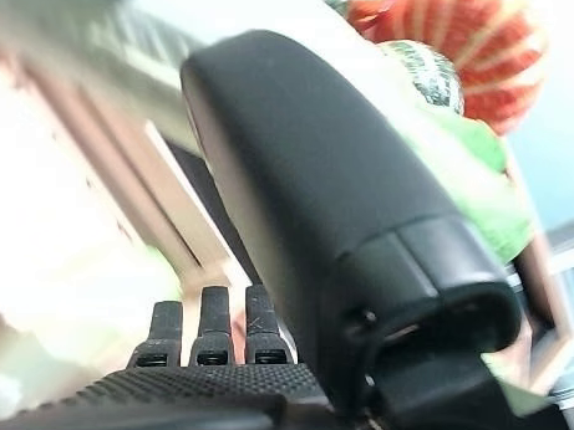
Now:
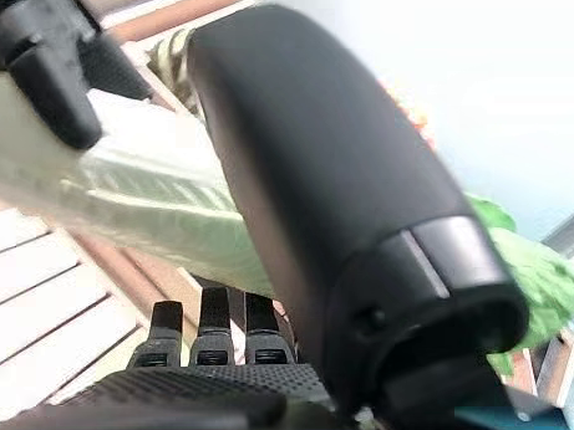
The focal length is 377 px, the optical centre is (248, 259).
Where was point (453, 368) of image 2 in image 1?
on the gripper
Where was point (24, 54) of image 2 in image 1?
out of view
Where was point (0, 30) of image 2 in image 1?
out of view
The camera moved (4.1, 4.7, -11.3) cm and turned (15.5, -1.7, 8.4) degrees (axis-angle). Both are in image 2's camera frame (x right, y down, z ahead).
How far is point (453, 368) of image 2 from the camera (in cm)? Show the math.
Same point in image 1: it moves with the camera, so can't triangulate
Estimated depth ≈ 6.0 cm
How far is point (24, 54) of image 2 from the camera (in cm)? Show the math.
Same point in image 1: out of view, so can't triangulate
Estimated depth ≈ 15.8 cm
